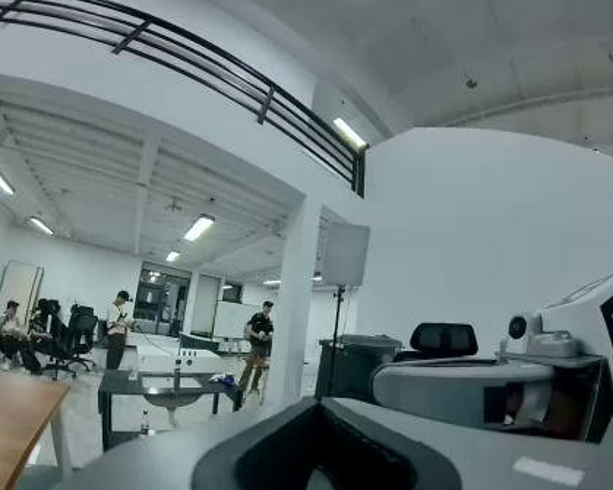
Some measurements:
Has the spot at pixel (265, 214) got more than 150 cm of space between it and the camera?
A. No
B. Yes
B
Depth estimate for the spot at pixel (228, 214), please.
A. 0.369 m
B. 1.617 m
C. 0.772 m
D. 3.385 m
D
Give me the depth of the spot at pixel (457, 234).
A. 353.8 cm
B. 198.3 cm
B
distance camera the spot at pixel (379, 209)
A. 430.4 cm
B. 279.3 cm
B
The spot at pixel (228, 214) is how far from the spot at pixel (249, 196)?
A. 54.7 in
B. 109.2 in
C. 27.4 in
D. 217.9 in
C
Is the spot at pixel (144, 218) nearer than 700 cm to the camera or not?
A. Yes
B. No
A
